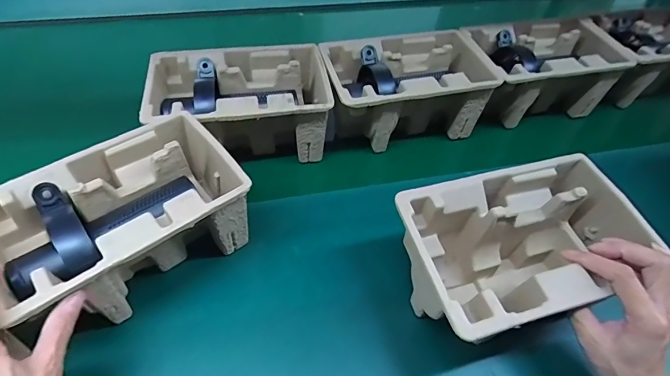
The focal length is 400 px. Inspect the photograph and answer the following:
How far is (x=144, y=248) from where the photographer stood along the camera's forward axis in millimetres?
332

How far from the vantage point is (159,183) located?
42.6cm

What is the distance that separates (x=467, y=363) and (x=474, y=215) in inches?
5.74

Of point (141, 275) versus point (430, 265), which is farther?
point (141, 275)

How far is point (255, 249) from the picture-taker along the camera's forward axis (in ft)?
1.498

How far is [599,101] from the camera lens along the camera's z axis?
24.67 inches

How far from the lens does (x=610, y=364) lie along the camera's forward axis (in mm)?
328

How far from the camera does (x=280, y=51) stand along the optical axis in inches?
21.40

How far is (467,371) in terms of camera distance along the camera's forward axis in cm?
38.7

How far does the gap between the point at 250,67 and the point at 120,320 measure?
1.157 ft

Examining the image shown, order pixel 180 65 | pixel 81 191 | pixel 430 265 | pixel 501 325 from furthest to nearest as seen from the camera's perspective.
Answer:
1. pixel 180 65
2. pixel 81 191
3. pixel 430 265
4. pixel 501 325

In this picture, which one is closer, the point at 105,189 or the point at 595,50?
the point at 105,189

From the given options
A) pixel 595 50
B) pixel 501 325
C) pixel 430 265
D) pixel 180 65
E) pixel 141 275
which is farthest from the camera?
pixel 595 50

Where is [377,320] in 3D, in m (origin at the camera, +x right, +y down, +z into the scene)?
(0.045, 0.139, 0.418)

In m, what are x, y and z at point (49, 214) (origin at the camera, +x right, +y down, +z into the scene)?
(-0.259, 0.024, 0.360)

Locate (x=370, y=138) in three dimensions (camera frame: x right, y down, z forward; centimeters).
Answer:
(5.1, -7.2, 57.5)

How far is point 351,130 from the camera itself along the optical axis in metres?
0.574

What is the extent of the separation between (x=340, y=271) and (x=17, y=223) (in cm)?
31.8

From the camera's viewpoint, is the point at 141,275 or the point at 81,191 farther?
the point at 141,275

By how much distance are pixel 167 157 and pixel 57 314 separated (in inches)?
6.70

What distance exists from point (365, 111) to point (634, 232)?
0.313m

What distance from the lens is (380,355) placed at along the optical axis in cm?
39.5

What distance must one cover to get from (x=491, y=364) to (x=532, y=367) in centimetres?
4.0
